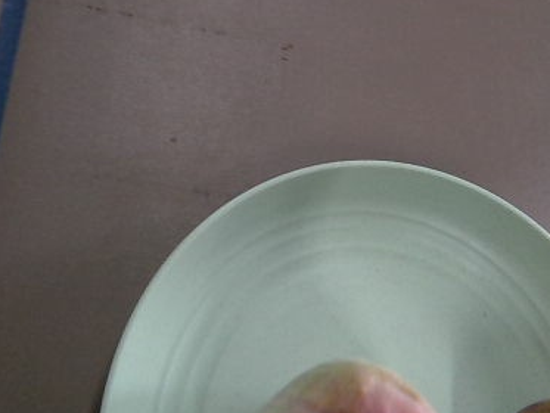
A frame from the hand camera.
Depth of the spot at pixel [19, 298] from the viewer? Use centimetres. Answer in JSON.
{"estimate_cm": 26}
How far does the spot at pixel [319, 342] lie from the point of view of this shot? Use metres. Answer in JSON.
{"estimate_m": 0.29}
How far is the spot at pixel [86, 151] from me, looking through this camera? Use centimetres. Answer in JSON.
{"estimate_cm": 29}
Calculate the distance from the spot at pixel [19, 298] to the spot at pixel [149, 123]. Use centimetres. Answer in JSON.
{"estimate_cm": 9}
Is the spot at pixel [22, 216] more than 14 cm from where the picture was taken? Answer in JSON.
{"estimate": true}
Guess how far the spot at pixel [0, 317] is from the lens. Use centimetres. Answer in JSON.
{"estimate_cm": 26}
